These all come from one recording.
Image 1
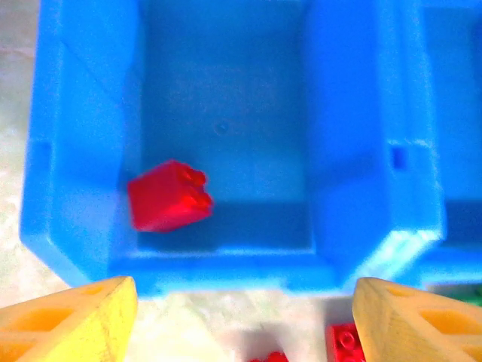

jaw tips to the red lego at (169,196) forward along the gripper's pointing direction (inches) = 3.0
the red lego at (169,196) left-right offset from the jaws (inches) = 1.7 left
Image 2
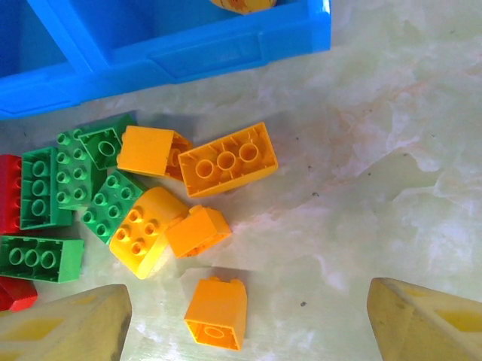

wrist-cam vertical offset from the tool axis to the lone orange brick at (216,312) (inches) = 2.9 down
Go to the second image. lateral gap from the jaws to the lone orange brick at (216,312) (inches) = 0.7 left
